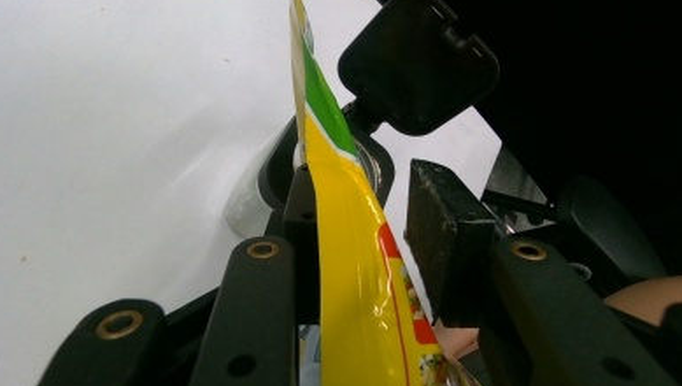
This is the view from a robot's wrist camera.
Q: Estimate the distance from the camera to the bag at column 348, row 265. Use millimeters. Format: JSON
A: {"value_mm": 79}
Q: Check which of point column 405, row 164 and point column 141, row 55 is farther from the camera. Format: JSON
A: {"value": "point column 405, row 164"}
Q: How far off is point column 251, row 228 from the bag at column 348, row 265, in millimeters? Format: JSON
A: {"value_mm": 179}
Q: For this image, determine the depth of point column 251, row 228. Use millimeters. Format: JSON
A: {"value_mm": 248}
Q: Say how far point column 405, row 164 is from point column 141, row 99. Use millimeters. Format: JSON
A: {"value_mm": 233}
